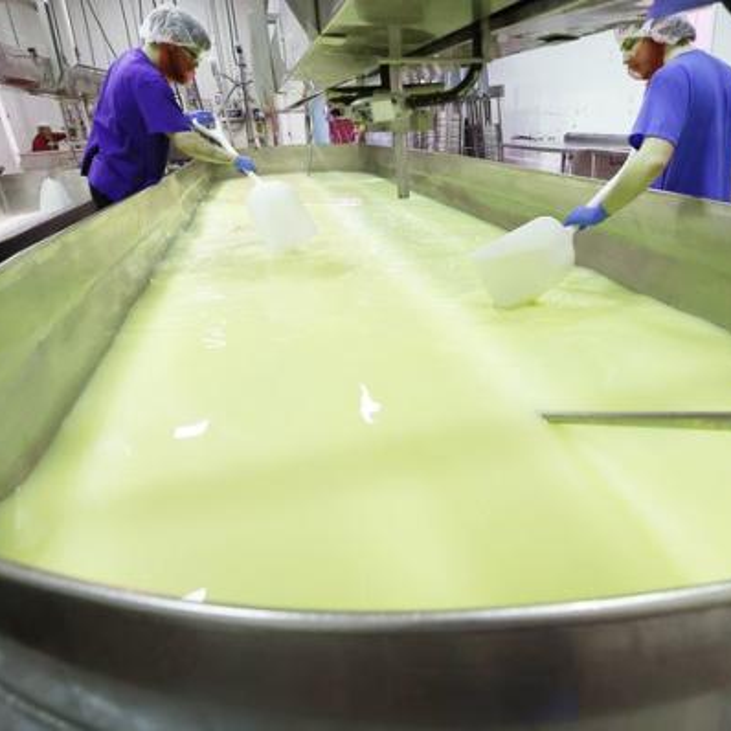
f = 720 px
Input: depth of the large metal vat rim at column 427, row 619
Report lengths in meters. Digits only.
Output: 0.98
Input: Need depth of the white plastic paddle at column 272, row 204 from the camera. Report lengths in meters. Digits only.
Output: 2.95
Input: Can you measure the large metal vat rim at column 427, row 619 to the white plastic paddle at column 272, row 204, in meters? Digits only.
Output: 2.32
